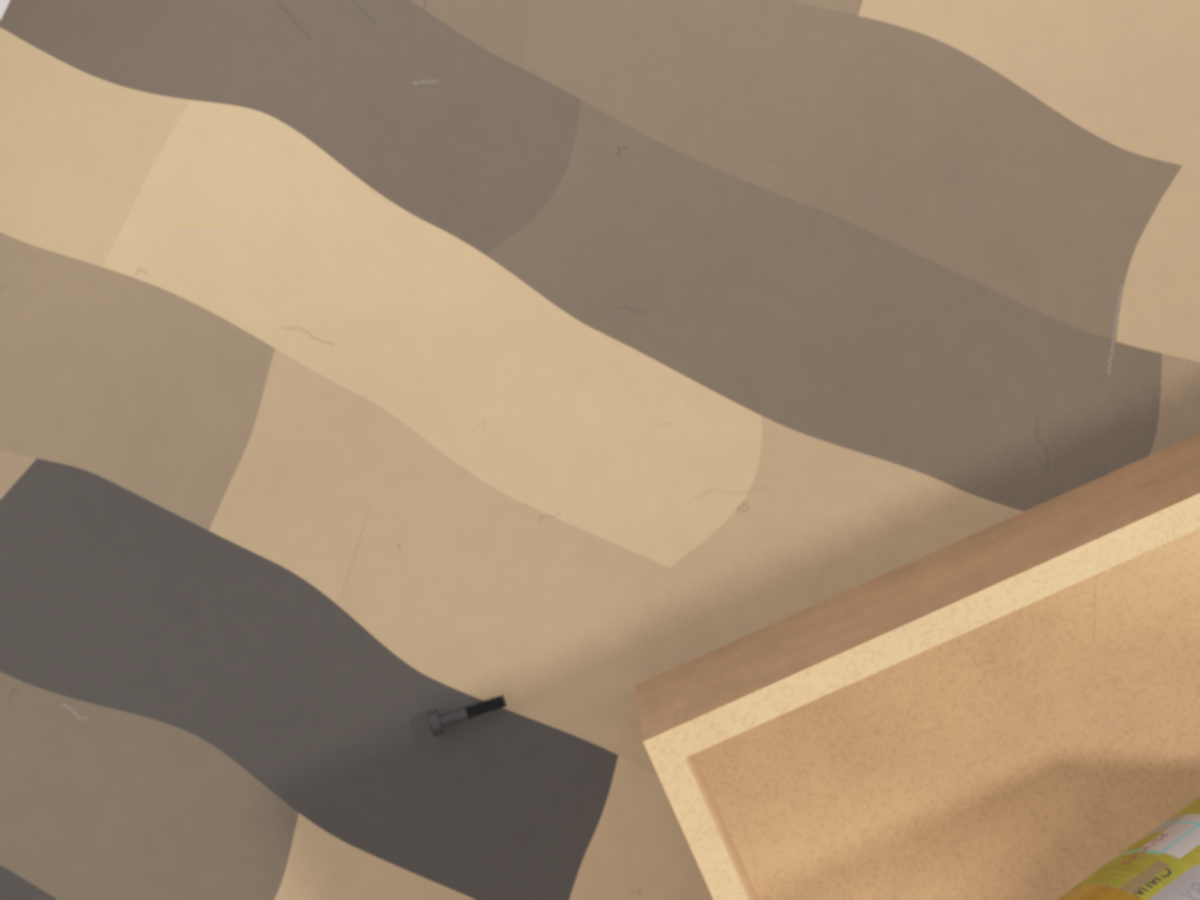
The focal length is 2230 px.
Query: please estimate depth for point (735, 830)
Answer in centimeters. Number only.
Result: 63.6
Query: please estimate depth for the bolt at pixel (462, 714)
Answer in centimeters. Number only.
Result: 63.3
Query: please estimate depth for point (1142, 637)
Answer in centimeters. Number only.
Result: 63.5
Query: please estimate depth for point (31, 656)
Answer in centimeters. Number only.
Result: 63.9
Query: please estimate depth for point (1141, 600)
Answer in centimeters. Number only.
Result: 63.5
